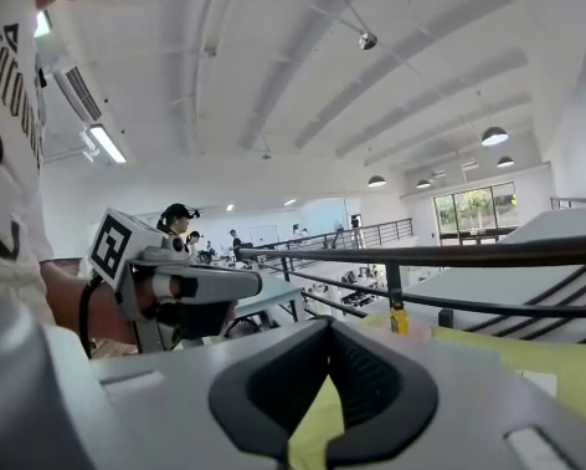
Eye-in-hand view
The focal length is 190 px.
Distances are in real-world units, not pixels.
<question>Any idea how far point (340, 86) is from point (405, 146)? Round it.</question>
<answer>3.2 m</answer>
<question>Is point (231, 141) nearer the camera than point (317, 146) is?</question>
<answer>yes</answer>
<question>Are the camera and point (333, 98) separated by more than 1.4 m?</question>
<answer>yes</answer>
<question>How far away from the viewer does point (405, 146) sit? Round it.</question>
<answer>4.9 m</answer>
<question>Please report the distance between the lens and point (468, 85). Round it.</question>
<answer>2.2 m</answer>
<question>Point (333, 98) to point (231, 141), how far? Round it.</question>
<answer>2.7 m</answer>
